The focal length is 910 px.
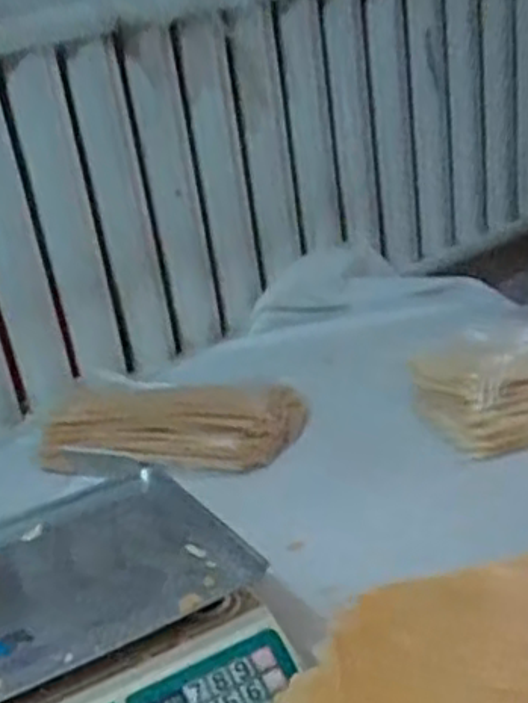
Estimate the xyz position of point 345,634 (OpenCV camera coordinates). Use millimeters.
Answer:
(54, 186, 587)

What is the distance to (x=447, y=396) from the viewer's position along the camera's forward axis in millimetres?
1002

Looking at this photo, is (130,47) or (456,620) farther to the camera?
(130,47)

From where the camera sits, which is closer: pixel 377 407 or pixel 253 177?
pixel 377 407

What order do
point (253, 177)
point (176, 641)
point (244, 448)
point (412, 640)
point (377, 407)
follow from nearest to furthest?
point (412, 640) < point (176, 641) < point (244, 448) < point (377, 407) < point (253, 177)

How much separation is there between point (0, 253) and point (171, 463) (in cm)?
36.3

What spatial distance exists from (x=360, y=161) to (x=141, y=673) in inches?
39.73

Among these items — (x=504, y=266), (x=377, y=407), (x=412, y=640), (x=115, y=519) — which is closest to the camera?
(x=412, y=640)

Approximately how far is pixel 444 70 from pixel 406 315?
1.260 ft

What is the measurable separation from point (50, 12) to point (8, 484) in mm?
594

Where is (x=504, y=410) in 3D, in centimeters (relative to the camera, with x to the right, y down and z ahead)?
(26.1, 6.5, 99.1)

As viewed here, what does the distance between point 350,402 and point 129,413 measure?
0.272m

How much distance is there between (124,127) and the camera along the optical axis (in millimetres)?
1251

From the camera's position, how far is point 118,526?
755mm

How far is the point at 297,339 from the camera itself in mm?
1379

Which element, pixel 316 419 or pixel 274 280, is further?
pixel 274 280

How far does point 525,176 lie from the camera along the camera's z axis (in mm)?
1644

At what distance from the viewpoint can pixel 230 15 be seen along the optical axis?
50.45 inches

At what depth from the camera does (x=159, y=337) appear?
51.32 inches

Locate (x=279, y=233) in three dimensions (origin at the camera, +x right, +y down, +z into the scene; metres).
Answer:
(0.023, -0.174, 1.392)

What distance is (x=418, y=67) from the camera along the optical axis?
1.442 m

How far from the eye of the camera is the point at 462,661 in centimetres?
51.7

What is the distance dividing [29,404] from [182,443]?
308mm
